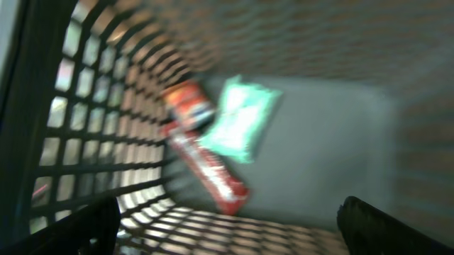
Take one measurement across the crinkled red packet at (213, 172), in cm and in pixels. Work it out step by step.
True size ≈ 17.0 cm
Edges: (175, 122), (240, 207)
Size in pixels = √((240 − 175)² + (207 − 122)²) = 107 px
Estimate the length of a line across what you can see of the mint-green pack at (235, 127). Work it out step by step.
True size ≈ 12.9 cm
Edges: (224, 155), (254, 83)
Size in pixels = √((254 − 224)² + (155 − 83)²) = 78 px
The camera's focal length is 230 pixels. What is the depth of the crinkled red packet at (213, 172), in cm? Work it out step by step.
Depth = focal length × true size / size in pixels = 230 × 17.0 / 107 = 36.5 cm
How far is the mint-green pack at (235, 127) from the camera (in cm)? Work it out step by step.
Depth = focal length × true size / size in pixels = 230 × 12.9 / 78 = 38.0 cm
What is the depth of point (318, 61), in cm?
30.7
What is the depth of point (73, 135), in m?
0.210
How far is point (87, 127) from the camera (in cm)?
22.7
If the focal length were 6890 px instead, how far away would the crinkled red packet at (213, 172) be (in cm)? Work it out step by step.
Depth = focal length × true size / size in pixels = 6890 × 17.0 / 107 = 1094.7 cm
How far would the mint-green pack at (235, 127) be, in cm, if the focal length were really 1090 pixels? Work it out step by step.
Depth = focal length × true size / size in pixels = 1090 × 12.9 / 78 = 180.3 cm
